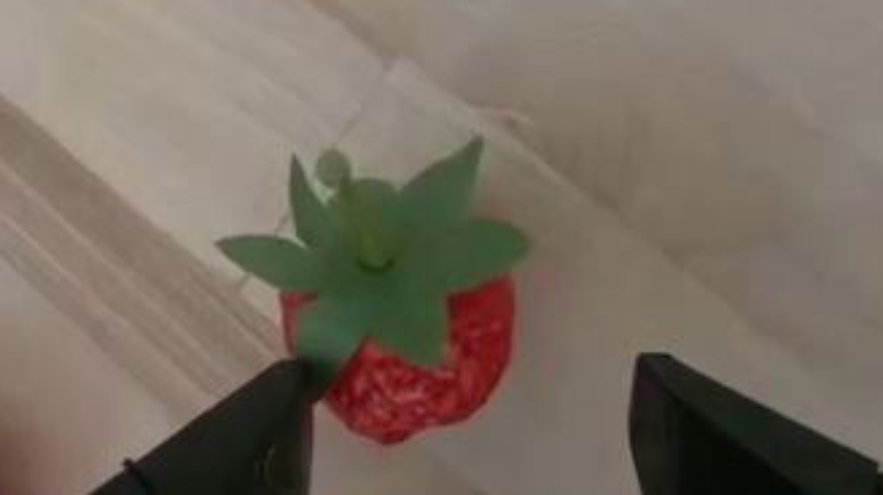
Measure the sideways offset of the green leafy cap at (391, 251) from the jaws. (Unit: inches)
left by 0.4
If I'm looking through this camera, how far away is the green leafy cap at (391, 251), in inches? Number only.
4.2
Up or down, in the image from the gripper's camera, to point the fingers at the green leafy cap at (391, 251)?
up
